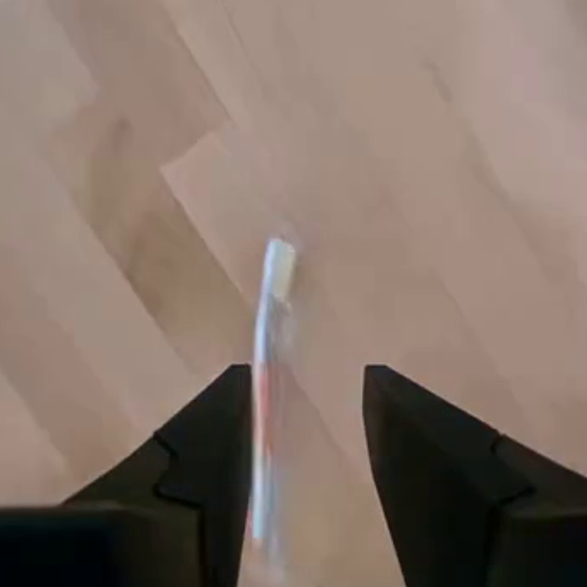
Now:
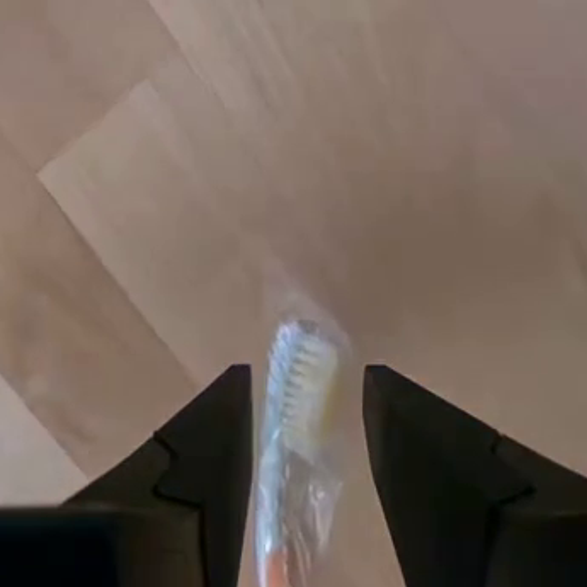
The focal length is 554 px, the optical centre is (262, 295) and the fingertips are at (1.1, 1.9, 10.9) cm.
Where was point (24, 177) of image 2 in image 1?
[153, 170]
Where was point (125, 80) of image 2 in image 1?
[204, 128]
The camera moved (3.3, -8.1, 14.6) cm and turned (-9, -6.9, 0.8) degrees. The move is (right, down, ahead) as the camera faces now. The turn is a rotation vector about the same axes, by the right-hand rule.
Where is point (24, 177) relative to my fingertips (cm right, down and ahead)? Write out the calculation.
Match in image 1: (153, 170)
Lens distortion: small
Corrected for the turn = (153, 170) rotated by (9, 6.9, -0.8) degrees = (215, 78)
Parallax in x = 215 − 24 = 191 px
Pixels from centre = 215 − 262 = -47 px
Depth = (focal length × move right − pixels from centre × move ahead) / parallax = (554 × 3.3 − (-47) × 14.6) / 191 = (1828.2 − (-686.2)) / 191 = 2514.4 / 191 = 13.2 cm
Right of the camera = (x − centre x) × depth / focal length = (24 − 262) × 13.2 / 554 = -5.7 cm
Down from the camera = (y − centre y) × depth / focal length = (177 − 295) × 13.2 / 554 = -2.8 cm
From the fingertips = (right, down, depth) − fingertips = (-5.7, -2.8, 13.2) − (1.1, 1.9, 10.9) = (-6.8, -4.7, 2.3) cm
Between the fingers? no
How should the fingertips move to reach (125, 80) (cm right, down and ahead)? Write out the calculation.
Match in image 1: (204, 128)
Lens distortion: small
Corrected for the turn = (204, 128) rotated by (9, 6.9, -0.8) degrees = (266, 29)
Parallax in x = 266 − 125 = 141 px
Pixels from centre = 266 − 262 = 4 px
Depth = (focal length × move right − pixels from centre × move ahead) / parallax = (554 × 3.3 − 4 × 14.6) / 141 = (1828.2 − 58.4) / 141 = 1769.8 / 141 = 12.6 cm
Right of the camera = (x − centre x) × depth / focal length = (125 − 262) × 12.6 / 554 = -3.1 cm
Down from the camera = (y − centre y) × depth / focal length = (80 − 295) × 12.6 / 554 = -4.9 cm
From the fingertips = (right, down, depth) − fingertips = (-3.1, -4.9, 12.6) − (1.1, 1.9, 10.9) = (-4.2, -6.8, 1.7) cm
Between the fingers? no
